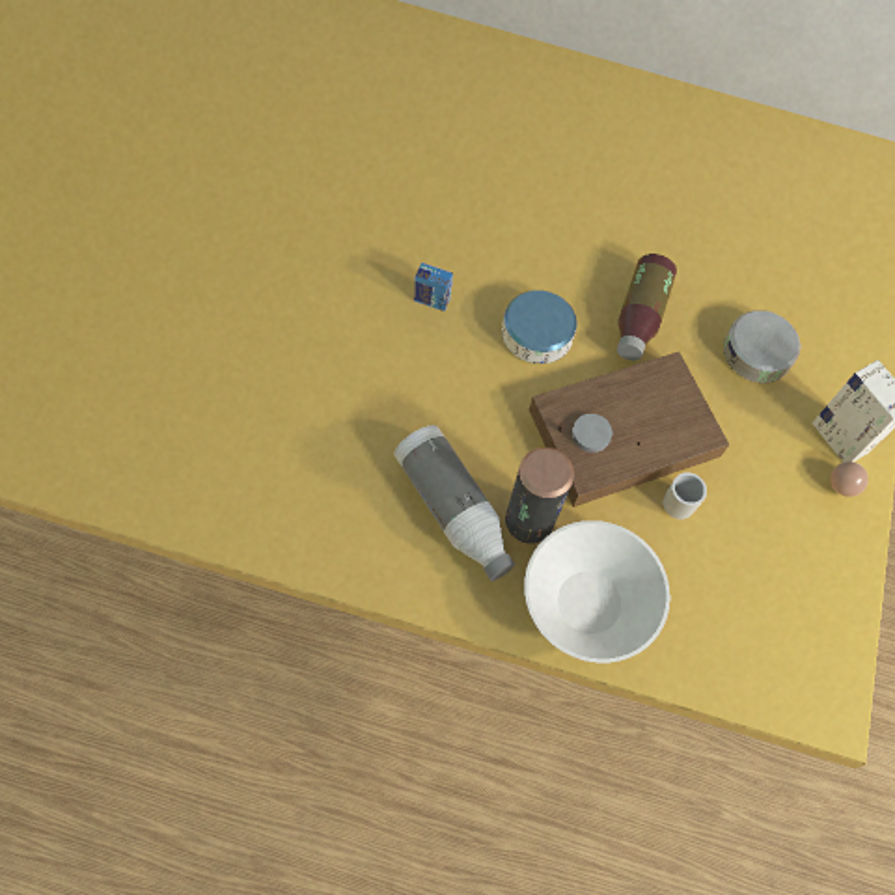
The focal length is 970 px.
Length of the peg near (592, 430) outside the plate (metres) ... 0.010
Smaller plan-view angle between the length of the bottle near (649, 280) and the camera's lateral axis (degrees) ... 70
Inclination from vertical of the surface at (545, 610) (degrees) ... 40
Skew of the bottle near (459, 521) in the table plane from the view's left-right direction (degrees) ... 59
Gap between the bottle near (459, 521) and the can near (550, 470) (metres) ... 0.011
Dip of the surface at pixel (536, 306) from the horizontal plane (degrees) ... 0
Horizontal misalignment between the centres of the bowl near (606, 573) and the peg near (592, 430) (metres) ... 0.182
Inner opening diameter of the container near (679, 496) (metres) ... 0.032
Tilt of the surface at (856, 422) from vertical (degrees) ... 0
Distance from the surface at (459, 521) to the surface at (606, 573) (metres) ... 0.167
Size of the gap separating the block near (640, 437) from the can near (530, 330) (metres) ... 0.048
